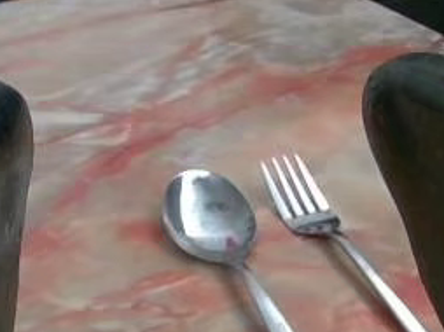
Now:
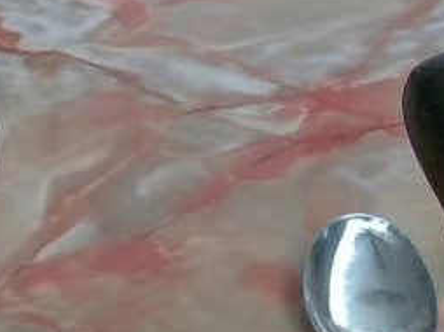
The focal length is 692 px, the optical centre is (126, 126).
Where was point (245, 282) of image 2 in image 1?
[121, 237]
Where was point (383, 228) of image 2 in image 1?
[207, 174]
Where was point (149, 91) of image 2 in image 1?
hidden
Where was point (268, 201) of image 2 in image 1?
[121, 187]
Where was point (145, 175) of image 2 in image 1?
hidden
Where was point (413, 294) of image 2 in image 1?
[236, 206]
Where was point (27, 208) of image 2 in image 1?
out of view
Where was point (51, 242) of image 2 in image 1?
out of view
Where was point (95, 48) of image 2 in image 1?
out of view
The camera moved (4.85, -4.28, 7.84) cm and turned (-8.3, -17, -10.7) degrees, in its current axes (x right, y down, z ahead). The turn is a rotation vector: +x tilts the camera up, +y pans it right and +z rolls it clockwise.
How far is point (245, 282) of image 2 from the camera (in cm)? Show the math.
In image 1: (121, 237)
Lens distortion: small
With the camera's turn undone = (121, 237) rotated by (8.3, 17, 10.7) degrees = (318, 155)
Shift in y = 155 - 282 = -127 px
Pixels from centre = 155 - 126 = 29 px
Depth = (focal length * move down - pixels from centre * move ahead) / shift = (692 * (-4.28) - 29 * 7.84) / (-127) = (-2961.76 - 227.36) / (-127) = -3189.12 / (-127) = 25.1 cm
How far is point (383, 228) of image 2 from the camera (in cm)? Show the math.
In image 1: (207, 174)
Lens distortion: small
With the camera's turn undone = (207, 174) rotated by (8.3, 17, 10.7) degrees = (426, 109)
Shift in y = 109 - 228 = -119 px
Pixels from centre = 109 - 126 = -17 px
Depth = (focal length * move down - pixels from centre * move ahead) / shift = (692 * (-4.28) - (-17) * 7.84) / (-119) = (-2961.76 - (-133.28)) / (-119) = -2828.48 / (-119) = 23.8 cm
